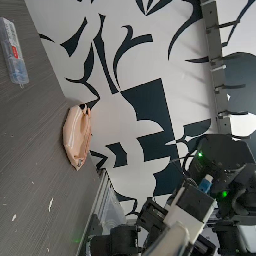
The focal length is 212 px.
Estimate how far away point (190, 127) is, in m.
0.706
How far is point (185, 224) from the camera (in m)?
0.199
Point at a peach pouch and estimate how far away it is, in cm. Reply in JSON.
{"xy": [78, 137], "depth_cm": 64.3}
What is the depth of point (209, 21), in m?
0.540
